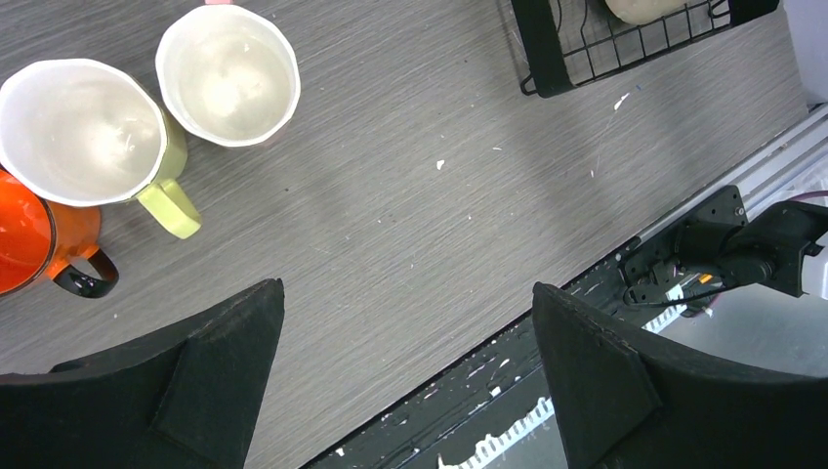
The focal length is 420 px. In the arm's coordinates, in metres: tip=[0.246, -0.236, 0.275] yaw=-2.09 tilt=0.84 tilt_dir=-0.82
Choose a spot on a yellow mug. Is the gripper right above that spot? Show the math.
Yellow mug: pixel (93, 146)
Spot straight below the gripper: (323, 236)
Error right in the picture ≈ -0.144 m
Error up in the picture ≈ 0.063 m
Picture right, in the arm's axes = (cos(yaw), sin(yaw)) = (cos(-2.09), sin(-2.09)) = (-0.496, -0.868)
Picture up, in the arm's axes = (-sin(yaw), cos(yaw)) = (0.868, -0.496)
Move = error right × picture right + error up × picture up = -0.144 × (-0.496, -0.868) + 0.063 × (0.868, -0.496) = (0.126, 0.094) m
New position = tip + move = (0.246, -0.236) + (0.126, 0.094) = (0.372, -0.142) m
Distance to move = √(0.126² + 0.094²) = 0.157 m
Lined up (within 0.02 m)? 0.157 ≥ 0.02, so no
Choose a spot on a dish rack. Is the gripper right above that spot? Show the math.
Dish rack: pixel (585, 46)
Spot straight below the gripper: (323, 236)
Error right in the picture ≈ 0.263 m
Error up in the picture ≈ 0.192 m
Picture right, in the arm's axes = (cos(yaw), sin(yaw)) = (cos(-2.09), sin(-2.09)) = (-0.496, -0.868)
Picture up, in the arm's axes = (-sin(yaw), cos(yaw)) = (0.868, -0.496)
Move = error right × picture right + error up × picture up = 0.263 × (-0.496, -0.868) + 0.192 × (0.868, -0.496) = (0.036, -0.324) m
New position = tip + move = (0.246, -0.236) + (0.036, -0.324) = (0.282, -0.560) m
Distance to move = √(0.036² + (-0.324)²) = 0.326 m
Lined up (within 0.02 m)? 0.326 ≥ 0.02, so no
